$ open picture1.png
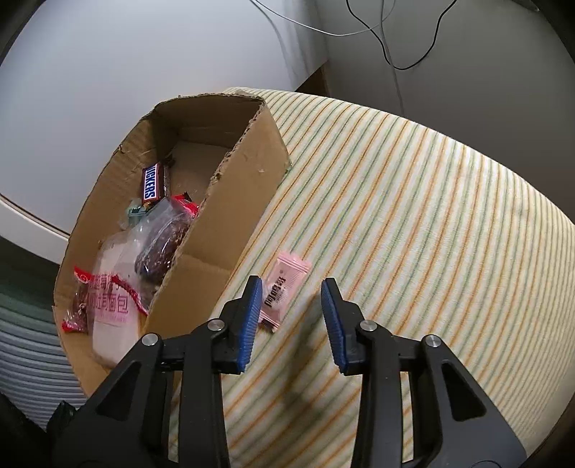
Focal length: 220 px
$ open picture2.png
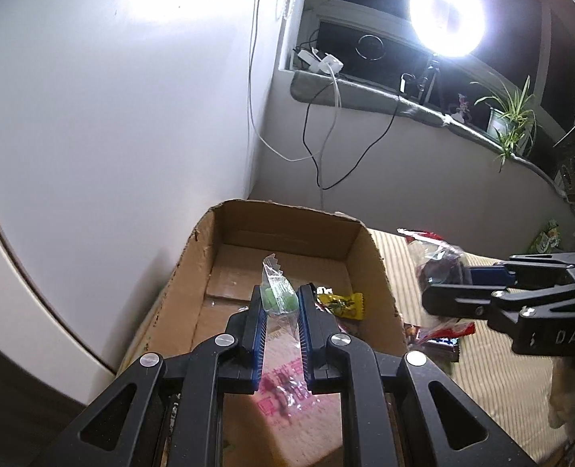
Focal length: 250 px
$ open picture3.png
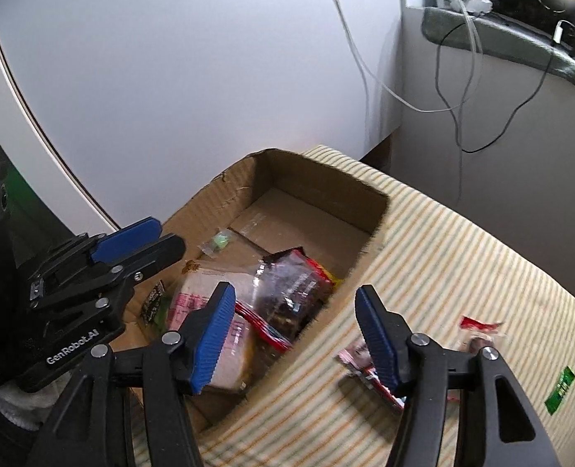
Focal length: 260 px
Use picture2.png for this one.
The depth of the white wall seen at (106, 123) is 10.8 centimetres.
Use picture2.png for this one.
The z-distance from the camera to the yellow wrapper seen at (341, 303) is 22.9 centimetres.
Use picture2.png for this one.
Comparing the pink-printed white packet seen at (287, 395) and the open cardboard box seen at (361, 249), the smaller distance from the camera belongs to the pink-printed white packet.
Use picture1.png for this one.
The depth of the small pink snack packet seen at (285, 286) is 13.2 centimetres.
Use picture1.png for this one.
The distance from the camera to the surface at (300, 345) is 11.8 centimetres.
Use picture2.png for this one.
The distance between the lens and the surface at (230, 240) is 28.1 centimetres.
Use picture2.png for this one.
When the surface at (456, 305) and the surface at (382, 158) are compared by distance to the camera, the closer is the surface at (456, 305).
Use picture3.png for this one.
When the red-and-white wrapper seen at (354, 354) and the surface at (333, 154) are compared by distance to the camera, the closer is the red-and-white wrapper seen at (354, 354).
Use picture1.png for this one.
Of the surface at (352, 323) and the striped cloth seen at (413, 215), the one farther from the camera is the striped cloth seen at (413, 215).
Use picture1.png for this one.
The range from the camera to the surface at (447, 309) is 10.0 centimetres.
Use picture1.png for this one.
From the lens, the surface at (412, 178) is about 13.5 centimetres away.
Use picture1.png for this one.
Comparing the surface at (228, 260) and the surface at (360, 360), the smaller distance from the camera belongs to the surface at (360, 360).
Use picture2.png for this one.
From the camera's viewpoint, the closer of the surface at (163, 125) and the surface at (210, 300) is the surface at (163, 125).
